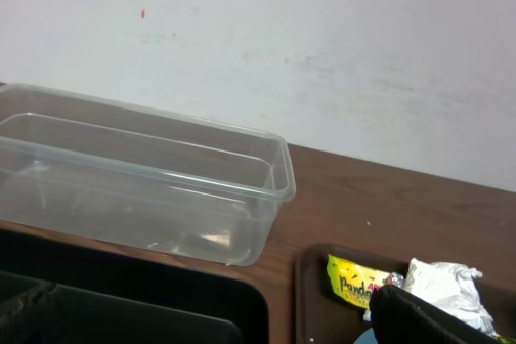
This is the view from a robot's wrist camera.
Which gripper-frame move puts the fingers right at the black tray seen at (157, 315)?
left by 4.8 centimetres, then down by 14.0 centimetres, then forward by 12.3 centimetres
